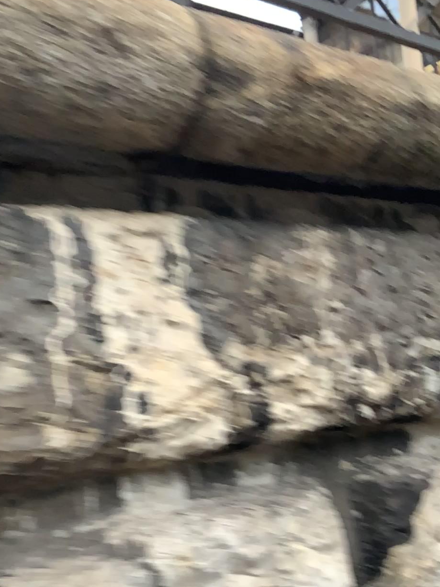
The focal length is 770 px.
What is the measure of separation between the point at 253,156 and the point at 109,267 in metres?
0.30

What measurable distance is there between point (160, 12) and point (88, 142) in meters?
0.18

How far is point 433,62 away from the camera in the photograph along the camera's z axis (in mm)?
1584

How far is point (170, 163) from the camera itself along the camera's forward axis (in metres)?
1.18

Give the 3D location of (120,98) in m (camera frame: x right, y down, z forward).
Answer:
(-0.12, -0.23, 0.91)

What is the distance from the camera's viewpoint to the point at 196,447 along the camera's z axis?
3.39 feet

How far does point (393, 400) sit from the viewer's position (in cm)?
128

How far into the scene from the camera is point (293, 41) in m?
1.13

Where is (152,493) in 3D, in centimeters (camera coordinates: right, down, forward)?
(-9, 28, 104)

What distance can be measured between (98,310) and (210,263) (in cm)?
20

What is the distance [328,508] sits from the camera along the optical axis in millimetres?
1173

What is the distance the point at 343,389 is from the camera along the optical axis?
1.19m

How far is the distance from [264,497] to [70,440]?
34 cm

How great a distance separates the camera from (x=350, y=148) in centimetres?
120

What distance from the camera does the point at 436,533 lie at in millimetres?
1293

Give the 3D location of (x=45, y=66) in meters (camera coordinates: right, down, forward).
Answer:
(-0.19, -0.24, 0.84)

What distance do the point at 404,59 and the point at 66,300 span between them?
0.93m

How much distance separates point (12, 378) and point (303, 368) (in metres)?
0.46
